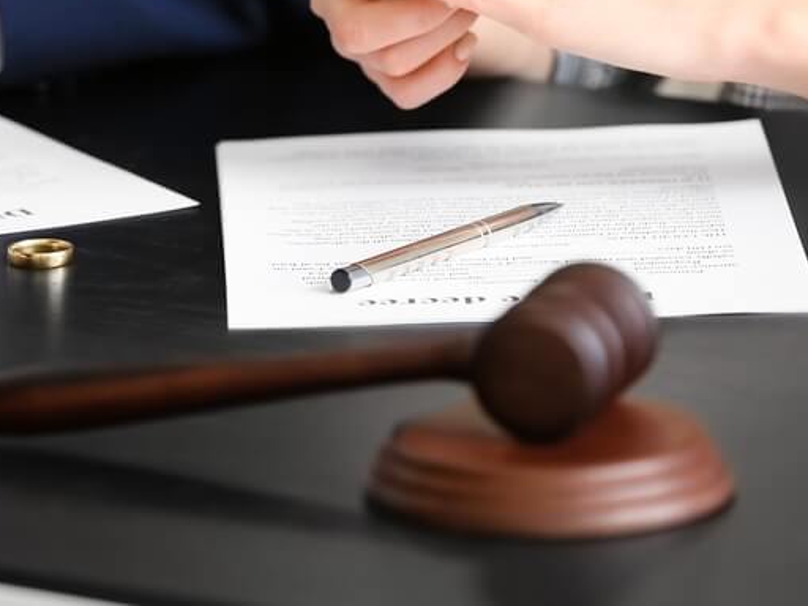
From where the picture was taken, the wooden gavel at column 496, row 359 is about 0.818m away.
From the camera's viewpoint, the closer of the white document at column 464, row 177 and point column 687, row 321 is point column 687, row 321.
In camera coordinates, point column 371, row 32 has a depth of 1.174m.
